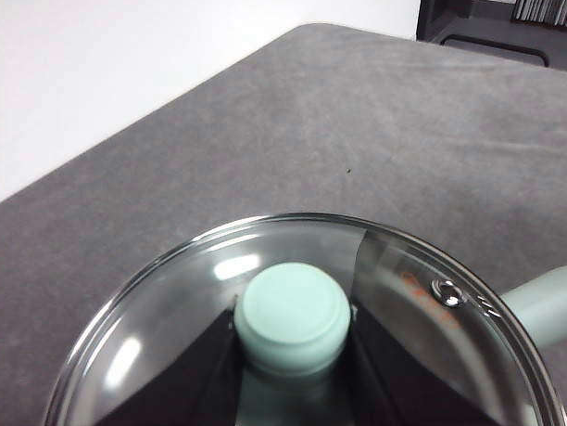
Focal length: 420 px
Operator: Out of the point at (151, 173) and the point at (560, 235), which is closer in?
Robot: the point at (560, 235)
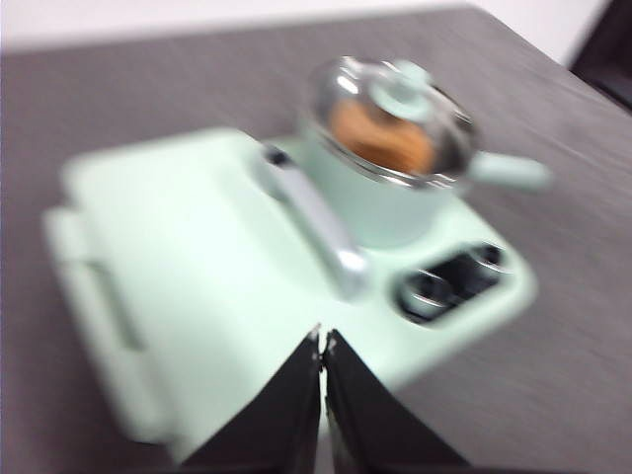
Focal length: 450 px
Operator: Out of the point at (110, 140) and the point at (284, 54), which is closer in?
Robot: the point at (110, 140)
